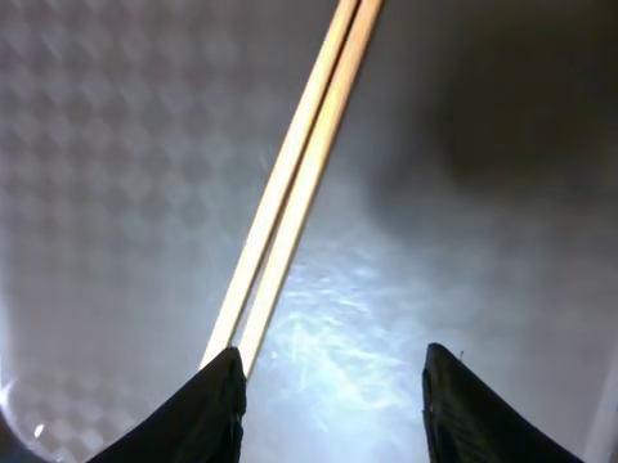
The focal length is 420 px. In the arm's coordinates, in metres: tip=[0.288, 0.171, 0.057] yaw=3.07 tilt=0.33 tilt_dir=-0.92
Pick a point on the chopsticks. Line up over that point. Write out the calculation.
Chopsticks: at (298, 181)
Where the gripper would land: (364, 293)
Gap right in the picture: about -0.025 m
Gap up in the picture: about 0.041 m
Picture right, in the arm's axes = (cos(yaw), sin(yaw)) = (cos(3.07), sin(3.07)) = (-0.997, 0.072)
Picture up, in the arm's axes = (-sin(yaw), cos(yaw)) = (-0.072, -0.997)
Move = gap right * picture right + gap up * picture up = -0.025 * (-0.997, 0.072) + 0.041 * (-0.072, -0.997) = (0.022, -0.043) m
Target = tip + move = (0.288, 0.171) + (0.022, -0.043) = (0.310, 0.128) m
Length of the move = sqrt(0.022^2 + (-0.043)^2) = 0.048 m
Lined up before the move (within 0.02 m)? 0.048 >= 0.02, so no
